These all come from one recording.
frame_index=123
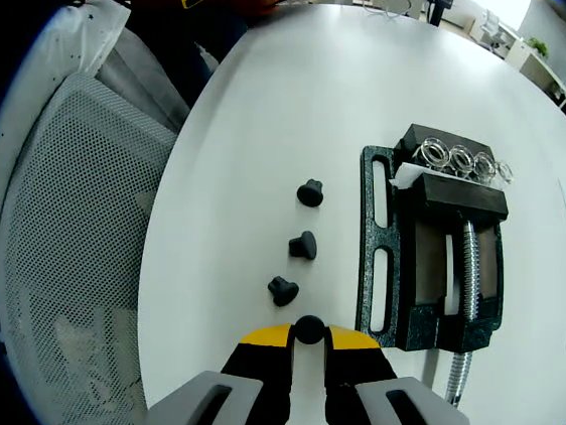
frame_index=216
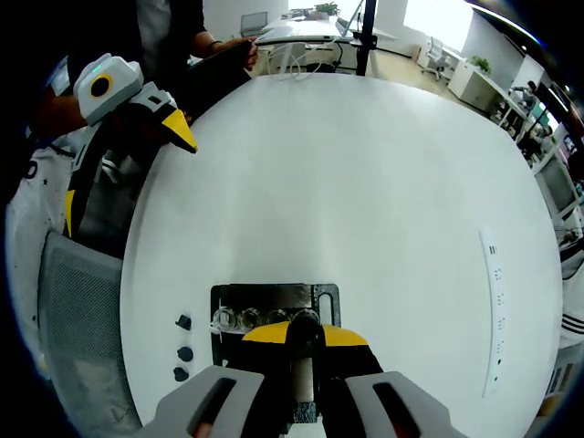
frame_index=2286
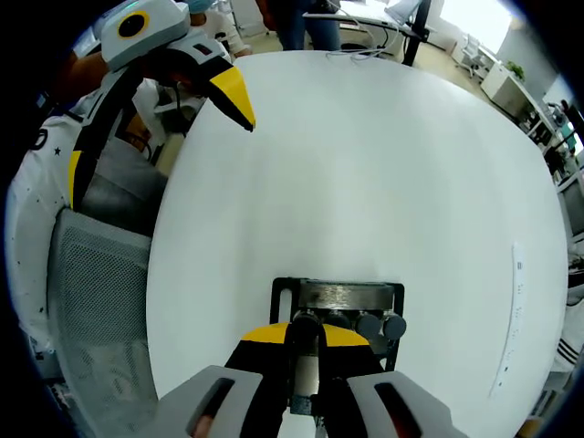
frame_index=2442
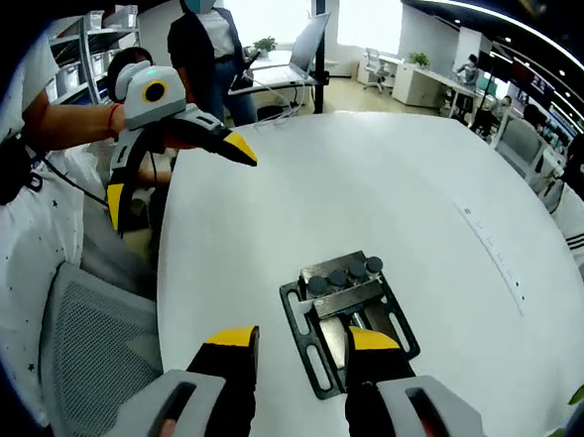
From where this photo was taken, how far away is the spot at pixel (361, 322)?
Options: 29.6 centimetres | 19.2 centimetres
19.2 centimetres
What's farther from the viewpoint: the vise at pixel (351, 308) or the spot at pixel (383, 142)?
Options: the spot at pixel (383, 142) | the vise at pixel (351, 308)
the spot at pixel (383, 142)
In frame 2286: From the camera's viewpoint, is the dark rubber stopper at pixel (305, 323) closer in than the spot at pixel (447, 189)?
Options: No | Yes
Yes
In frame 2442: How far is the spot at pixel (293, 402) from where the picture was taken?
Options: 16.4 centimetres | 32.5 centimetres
16.4 centimetres
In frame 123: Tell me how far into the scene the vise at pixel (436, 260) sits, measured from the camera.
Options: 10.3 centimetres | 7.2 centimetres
10.3 centimetres
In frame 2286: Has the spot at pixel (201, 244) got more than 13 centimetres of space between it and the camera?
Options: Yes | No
Yes
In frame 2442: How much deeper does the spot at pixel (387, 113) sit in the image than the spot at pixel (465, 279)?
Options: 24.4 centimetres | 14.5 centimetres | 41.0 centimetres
41.0 centimetres
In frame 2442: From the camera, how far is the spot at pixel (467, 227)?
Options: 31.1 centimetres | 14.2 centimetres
31.1 centimetres
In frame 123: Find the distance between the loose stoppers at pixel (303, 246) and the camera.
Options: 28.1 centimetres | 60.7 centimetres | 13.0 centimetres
13.0 centimetres
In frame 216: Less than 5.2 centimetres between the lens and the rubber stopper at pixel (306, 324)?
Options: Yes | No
No
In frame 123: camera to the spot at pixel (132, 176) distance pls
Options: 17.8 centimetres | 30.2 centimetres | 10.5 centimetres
17.8 centimetres
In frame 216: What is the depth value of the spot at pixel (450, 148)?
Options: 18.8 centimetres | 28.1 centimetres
28.1 centimetres
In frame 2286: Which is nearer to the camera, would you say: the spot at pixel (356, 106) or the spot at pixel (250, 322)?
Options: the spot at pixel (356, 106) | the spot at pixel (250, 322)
the spot at pixel (250, 322)
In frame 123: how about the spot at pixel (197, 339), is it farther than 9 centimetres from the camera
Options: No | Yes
Yes
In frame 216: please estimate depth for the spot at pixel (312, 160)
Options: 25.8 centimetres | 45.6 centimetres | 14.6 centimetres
25.8 centimetres
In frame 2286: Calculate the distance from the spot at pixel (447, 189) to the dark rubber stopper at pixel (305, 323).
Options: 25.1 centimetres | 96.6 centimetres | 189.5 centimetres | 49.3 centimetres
25.1 centimetres
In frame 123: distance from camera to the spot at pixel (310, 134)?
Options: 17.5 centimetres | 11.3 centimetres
17.5 centimetres
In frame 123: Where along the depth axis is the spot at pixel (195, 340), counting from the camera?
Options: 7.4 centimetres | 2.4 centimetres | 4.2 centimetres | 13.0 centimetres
13.0 centimetres
